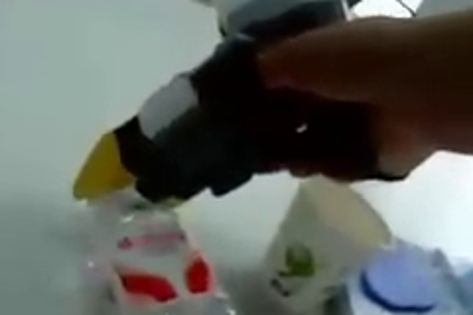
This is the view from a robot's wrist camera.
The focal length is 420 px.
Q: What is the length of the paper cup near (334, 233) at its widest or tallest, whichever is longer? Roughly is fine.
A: Roughly 3 inches
